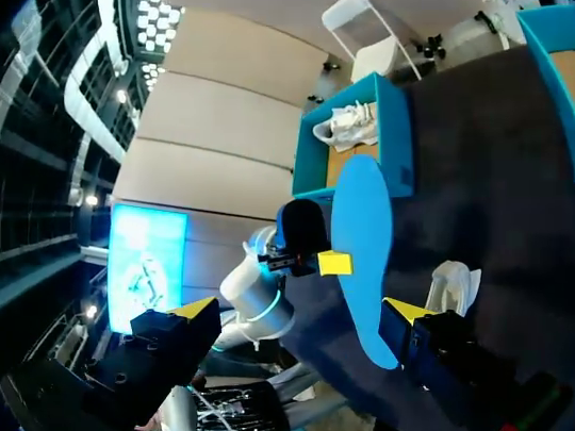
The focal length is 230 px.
For this image, determine the depth of the shoe seen at (455, 283).
Answer: 28.4 cm
For this image, determine the depth of the insole seen at (365, 247).
Answer: 20.7 cm
For this image, determine the depth of point (460, 151).
Answer: 37.1 cm
